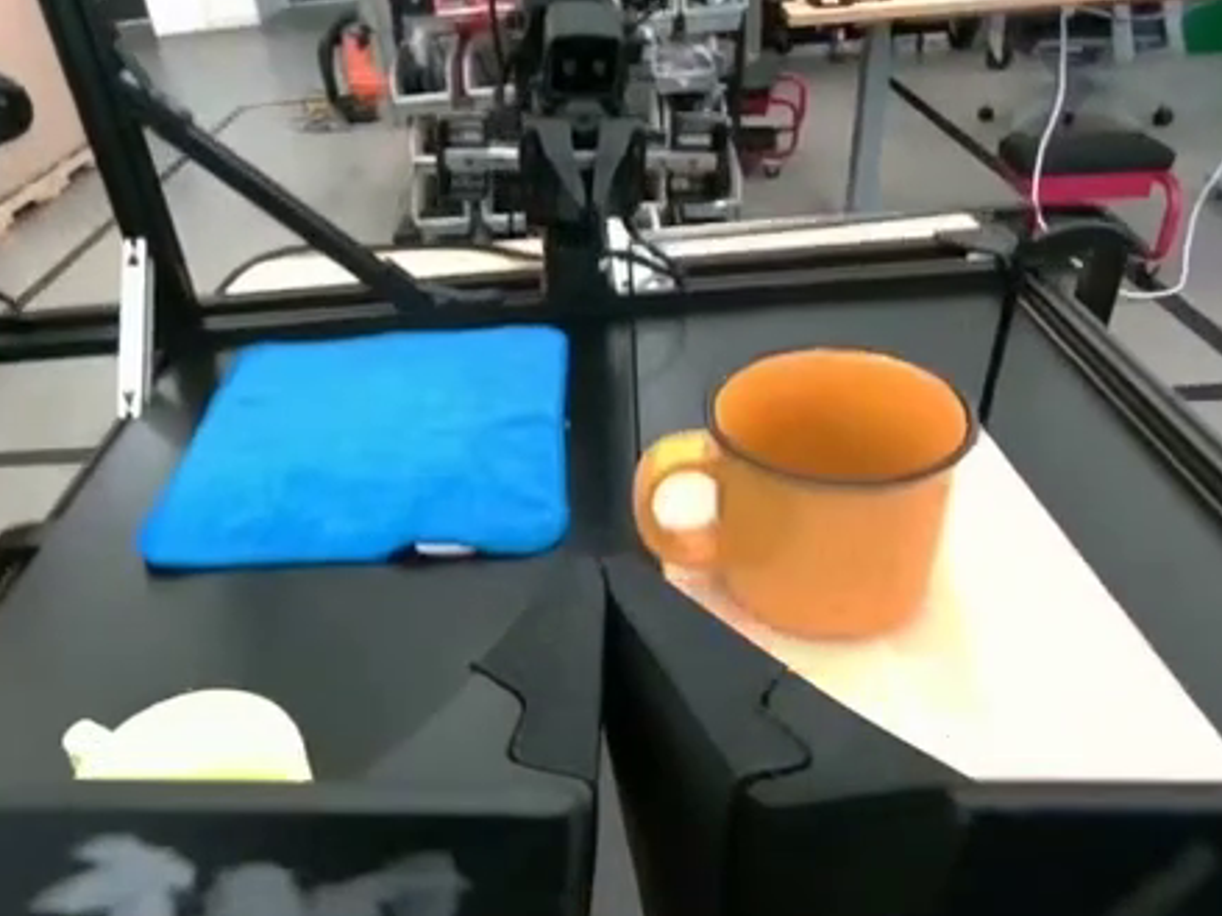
[request] How wide is the orange mug at (833, 444) from the gripper's point of view?
(A) 4.9 cm
(B) 18.8 cm
(C) 12.0 cm
(D) 7.6 cm
[reply] C
[request] Need depth of the orange mug at (833, 444) from the camera.
(A) 92.9 cm
(B) 43.1 cm
(C) 20.0 cm
[reply] B
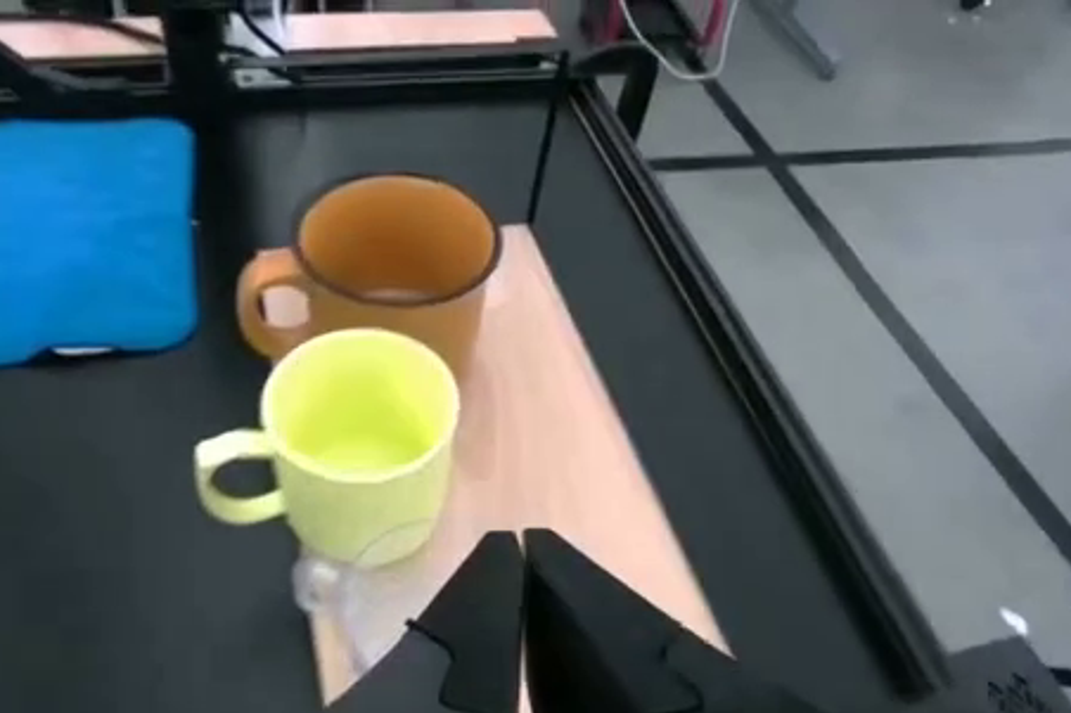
[request] How wide is the mid-size yellow handled mug at (361, 392) from the gripper's point of view?
(A) 8.5 cm
(B) 40.3 cm
(C) 18.5 cm
[reply] A
[request] Need depth of the orange-brown mug at (394, 257) from the camera.
(A) 74.2 cm
(B) 27.3 cm
(C) 16.5 cm
(D) 45.0 cm
[reply] D
